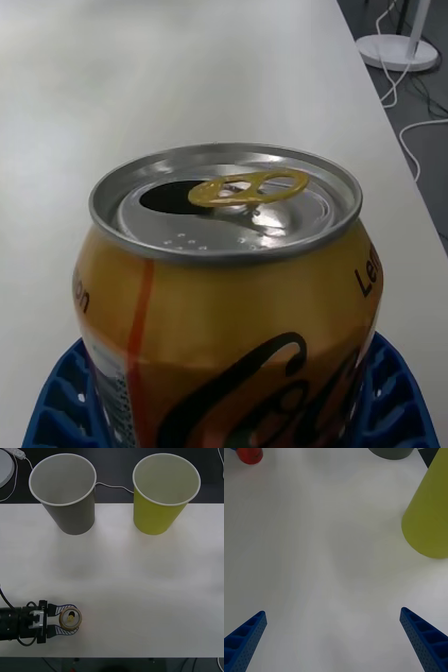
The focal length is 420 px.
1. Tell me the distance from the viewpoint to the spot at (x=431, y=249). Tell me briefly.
Estimated at 25.1 centimeters.
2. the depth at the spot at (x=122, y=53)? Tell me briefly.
About 47.0 centimeters from the camera.
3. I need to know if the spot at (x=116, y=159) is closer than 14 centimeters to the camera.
no
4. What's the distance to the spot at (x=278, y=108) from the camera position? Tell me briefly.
Estimated at 37.7 centimeters.
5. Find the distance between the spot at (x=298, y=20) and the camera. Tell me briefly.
Depth: 55.3 centimeters.
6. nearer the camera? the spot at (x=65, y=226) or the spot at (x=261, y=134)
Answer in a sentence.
I'd say the spot at (x=65, y=226).
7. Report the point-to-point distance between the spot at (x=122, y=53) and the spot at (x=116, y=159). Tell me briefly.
21.4 centimeters
